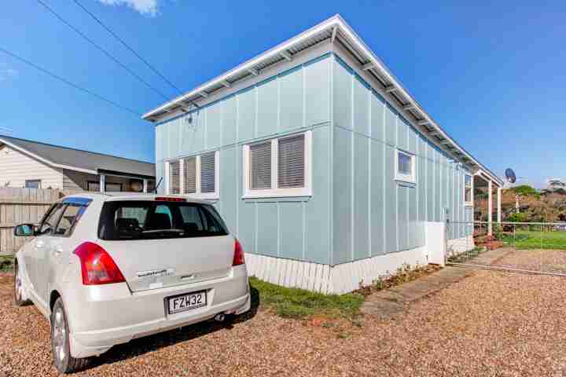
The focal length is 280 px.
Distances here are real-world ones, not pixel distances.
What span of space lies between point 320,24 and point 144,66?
25.9 feet

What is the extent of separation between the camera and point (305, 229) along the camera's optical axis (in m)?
5.29

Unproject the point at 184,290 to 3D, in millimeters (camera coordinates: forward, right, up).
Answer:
(2695, -947, -985)

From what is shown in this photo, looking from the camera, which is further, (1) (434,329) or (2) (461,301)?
(2) (461,301)

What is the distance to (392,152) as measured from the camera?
6.93 meters

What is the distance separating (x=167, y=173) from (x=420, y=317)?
26.3 ft

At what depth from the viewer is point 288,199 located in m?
5.56

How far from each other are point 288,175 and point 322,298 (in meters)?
2.39

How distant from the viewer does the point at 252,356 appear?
2.88 meters

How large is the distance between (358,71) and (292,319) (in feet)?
15.9

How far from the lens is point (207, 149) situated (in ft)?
25.0

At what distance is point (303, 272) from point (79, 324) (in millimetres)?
3621

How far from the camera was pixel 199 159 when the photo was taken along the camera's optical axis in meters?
7.96

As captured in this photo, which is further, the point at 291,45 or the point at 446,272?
the point at 446,272

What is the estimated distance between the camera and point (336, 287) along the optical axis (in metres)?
4.91

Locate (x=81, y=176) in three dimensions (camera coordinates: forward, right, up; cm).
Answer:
(1295, -930, 56)

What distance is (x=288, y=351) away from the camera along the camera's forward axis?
300cm

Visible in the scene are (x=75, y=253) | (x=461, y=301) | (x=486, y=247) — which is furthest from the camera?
(x=486, y=247)

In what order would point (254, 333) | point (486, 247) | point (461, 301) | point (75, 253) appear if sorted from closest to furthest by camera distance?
point (75, 253)
point (254, 333)
point (461, 301)
point (486, 247)

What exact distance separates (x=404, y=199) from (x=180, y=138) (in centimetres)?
671

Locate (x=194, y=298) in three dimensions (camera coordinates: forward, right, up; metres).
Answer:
(2.79, -0.88, -1.10)

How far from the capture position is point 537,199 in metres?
24.3

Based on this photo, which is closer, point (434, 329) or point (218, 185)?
point (434, 329)
